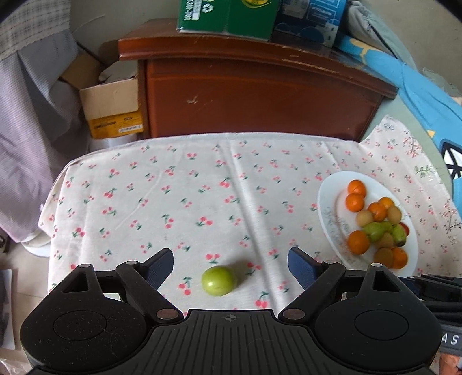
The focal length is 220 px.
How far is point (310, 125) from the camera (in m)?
0.365
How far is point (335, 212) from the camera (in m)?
0.275
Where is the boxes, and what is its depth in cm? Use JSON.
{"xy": [231, 14], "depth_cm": 18.0}
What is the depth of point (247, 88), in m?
0.278
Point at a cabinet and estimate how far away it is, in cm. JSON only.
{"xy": [254, 95], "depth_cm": 29.1}
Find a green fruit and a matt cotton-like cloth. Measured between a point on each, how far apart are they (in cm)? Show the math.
Green fruit: at (219, 280), depth: about 18.1 cm
Matt cotton-like cloth: at (202, 184), depth: about 27.7 cm
Offset across the image: about 9.5 cm
Depth offset = 27.7 - 18.1 = 9.6 cm
Total distance = sqrt(offset across the image^2 + depth offset^2) = sqrt(9.5^2 + 9.6^2) = 13.5 cm
